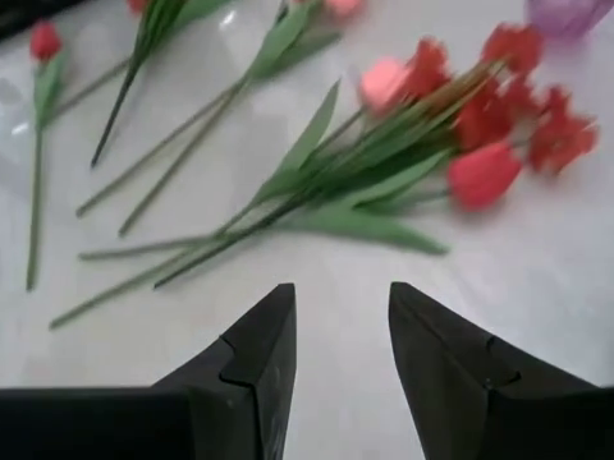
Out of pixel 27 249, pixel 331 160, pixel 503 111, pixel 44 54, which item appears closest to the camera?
pixel 503 111

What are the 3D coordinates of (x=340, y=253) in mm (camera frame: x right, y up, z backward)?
(23, -16, -282)

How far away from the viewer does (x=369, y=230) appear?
10.85 inches

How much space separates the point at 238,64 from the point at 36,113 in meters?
0.22

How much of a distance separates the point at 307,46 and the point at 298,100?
63 mm

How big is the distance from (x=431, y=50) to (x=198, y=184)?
212 mm

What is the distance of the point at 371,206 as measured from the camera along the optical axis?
0.931ft

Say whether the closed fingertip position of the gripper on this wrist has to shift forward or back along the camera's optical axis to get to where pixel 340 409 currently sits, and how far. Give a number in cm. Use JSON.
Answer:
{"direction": "forward", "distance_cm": 12.7}

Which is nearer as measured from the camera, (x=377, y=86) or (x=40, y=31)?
(x=377, y=86)

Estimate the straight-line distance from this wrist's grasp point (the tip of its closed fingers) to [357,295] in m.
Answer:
0.16

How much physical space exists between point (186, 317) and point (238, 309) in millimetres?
39

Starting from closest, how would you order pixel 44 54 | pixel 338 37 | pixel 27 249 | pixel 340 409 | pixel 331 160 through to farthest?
1. pixel 340 409
2. pixel 331 160
3. pixel 27 249
4. pixel 338 37
5. pixel 44 54

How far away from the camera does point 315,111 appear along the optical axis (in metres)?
0.35

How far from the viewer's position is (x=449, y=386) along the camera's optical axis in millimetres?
71

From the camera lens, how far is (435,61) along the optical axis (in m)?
0.31

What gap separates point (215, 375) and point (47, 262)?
339 millimetres

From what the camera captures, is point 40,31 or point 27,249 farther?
point 40,31

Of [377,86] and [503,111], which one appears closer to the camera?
[503,111]

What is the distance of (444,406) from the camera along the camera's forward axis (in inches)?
2.89

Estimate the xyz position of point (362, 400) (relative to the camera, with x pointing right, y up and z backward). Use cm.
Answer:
(3.2, -9.8, -23.6)

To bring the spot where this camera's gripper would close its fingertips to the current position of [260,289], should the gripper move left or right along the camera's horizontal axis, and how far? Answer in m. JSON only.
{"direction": "left", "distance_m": 0.042}

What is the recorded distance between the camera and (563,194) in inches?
10.56

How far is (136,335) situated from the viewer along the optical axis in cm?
28.6

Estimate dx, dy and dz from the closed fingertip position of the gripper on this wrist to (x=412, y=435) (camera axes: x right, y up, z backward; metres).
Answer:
(0.047, -0.092, -0.113)

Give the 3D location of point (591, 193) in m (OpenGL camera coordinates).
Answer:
(0.182, 0.023, -0.264)

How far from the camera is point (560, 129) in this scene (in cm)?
26.0

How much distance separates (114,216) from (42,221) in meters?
0.07
